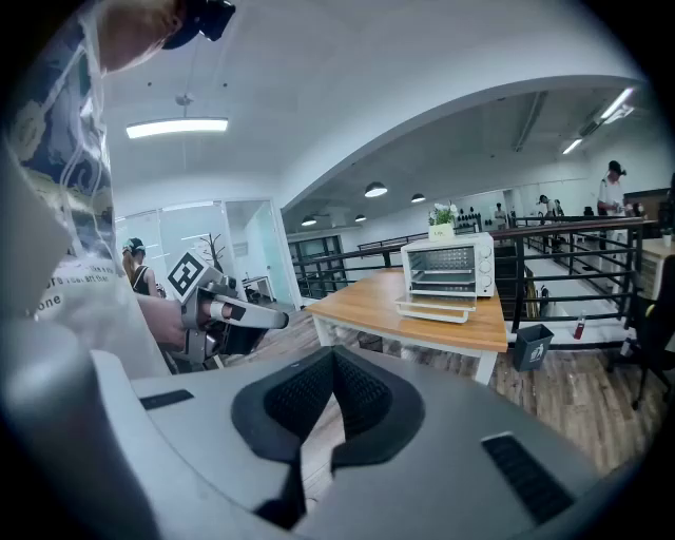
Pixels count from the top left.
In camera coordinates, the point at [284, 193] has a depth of 2.97m.
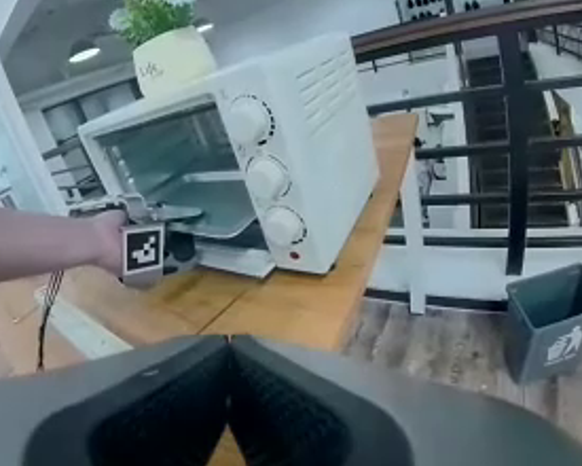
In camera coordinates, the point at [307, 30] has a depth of 5.18m.
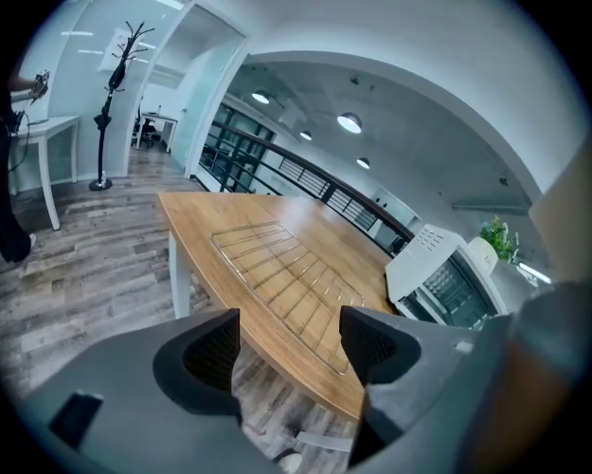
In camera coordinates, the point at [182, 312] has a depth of 0.46m.
